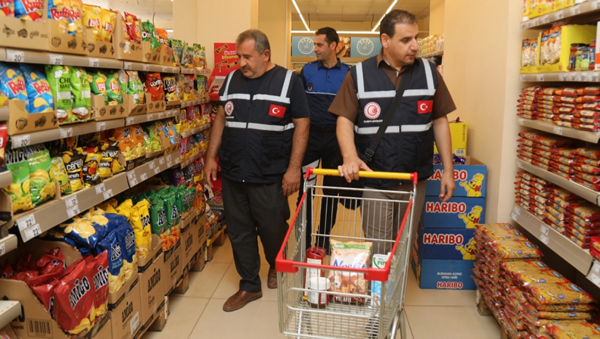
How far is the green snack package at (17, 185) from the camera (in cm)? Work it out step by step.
Edges: (14, 150), (20, 212)
Real span ≈ 24.8 cm
Span in pixels = √((20 − 14)² + (212 − 150)²) = 62 px
Focal length ≈ 520 px
Depth = focal length × real span ÷ span in pixels = 520 × 24.8 ÷ 62 = 208.0 cm
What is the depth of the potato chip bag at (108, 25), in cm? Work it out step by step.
Edges: (109, 9), (104, 41)
Real span ≈ 17.6 cm
Span in pixels = √((109 − 104)² + (41 − 9)²) = 32 px
Depth = focal length × real span ÷ span in pixels = 520 × 17.6 ÷ 32 = 286.0 cm
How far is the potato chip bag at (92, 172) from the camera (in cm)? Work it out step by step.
Edges: (92, 152), (91, 185)
Real span ≈ 17.0 cm
Span in pixels = √((92 − 91)² + (185 − 152)²) = 33 px
Depth = focal length × real span ÷ span in pixels = 520 × 17.0 ÷ 33 = 267.9 cm
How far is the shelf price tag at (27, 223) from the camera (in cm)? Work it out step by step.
Edges: (17, 225), (34, 217)
Real span ≈ 7.5 cm
Span in pixels = √((34 − 17)² + (225 − 217)²) = 19 px
Depth = focal length × real span ÷ span in pixels = 520 × 7.5 ÷ 19 = 205.3 cm
